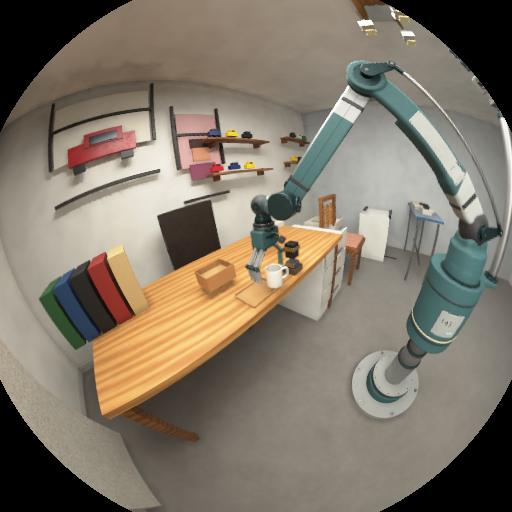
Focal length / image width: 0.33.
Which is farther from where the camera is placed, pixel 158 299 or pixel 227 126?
pixel 227 126

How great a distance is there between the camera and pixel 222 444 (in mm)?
565

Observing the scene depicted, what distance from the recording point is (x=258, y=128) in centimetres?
193.9

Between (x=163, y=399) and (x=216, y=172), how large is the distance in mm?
2072

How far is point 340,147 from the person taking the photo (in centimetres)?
241.6

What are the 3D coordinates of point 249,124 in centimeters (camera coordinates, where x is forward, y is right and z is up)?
(181.8, -8.7, 175.6)

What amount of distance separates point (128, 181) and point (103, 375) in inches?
55.80

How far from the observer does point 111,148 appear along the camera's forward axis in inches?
32.40

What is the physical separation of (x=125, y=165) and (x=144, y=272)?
3.277 feet

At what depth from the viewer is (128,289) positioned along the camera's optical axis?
2.092ft

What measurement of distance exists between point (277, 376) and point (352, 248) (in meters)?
1.428

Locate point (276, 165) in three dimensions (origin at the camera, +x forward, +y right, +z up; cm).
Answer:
(236.1, 31.4, 138.6)

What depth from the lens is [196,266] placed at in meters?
1.100

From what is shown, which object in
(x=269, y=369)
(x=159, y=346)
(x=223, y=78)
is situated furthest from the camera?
(x=223, y=78)

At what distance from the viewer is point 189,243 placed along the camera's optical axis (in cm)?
139.8

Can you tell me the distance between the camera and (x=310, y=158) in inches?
19.06

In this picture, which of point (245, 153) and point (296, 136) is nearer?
point (245, 153)

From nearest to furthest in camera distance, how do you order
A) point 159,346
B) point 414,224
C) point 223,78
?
point 159,346 → point 223,78 → point 414,224

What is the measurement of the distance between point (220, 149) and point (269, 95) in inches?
53.65

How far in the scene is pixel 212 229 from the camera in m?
1.537

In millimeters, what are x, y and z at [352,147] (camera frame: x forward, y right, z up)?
(2264, 1705, 1917)

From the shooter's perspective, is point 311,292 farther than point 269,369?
Yes

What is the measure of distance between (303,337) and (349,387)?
59.6 centimetres
